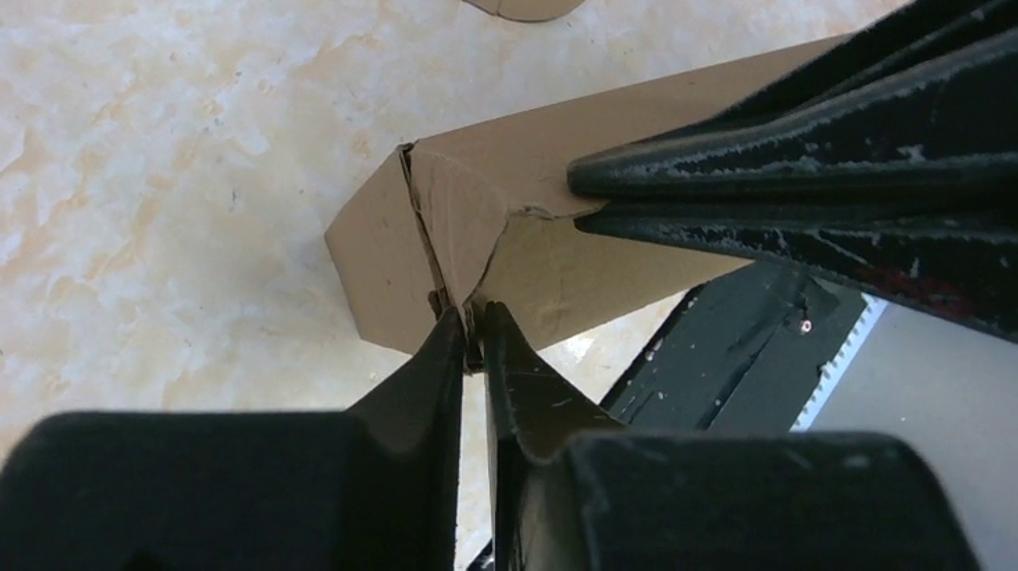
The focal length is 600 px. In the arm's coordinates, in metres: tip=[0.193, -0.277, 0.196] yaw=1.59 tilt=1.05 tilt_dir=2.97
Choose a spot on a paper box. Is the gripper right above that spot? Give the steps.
Paper box: at (452, 234)
Going straight down, the gripper lands at: (366, 322)
Error right in the picture ≈ -0.010 m (measured parallel to the ground, though from here the point appears right of the landing spot)
Error up in the picture ≈ 0.019 m
Picture right, in the arm's axes = (cos(yaw), sin(yaw)) = (cos(1.59), sin(1.59)) = (-0.019, 1.000)
Picture up, in the arm's axes = (-sin(yaw), cos(yaw)) = (-1.000, -0.019)
Move = error right · picture right + error up · picture up = -0.010 · (-0.019, 1.000) + 0.019 · (-1.000, -0.019) = (-0.019, -0.010) m
Target = tip + move = (0.193, -0.277) + (-0.019, -0.010) = (0.174, -0.287) m
Length of the move = √((-0.019)² + (-0.010)²) = 0.021 m
Lined up (within 0.02 m)? 0.021 ≥ 0.02, so no
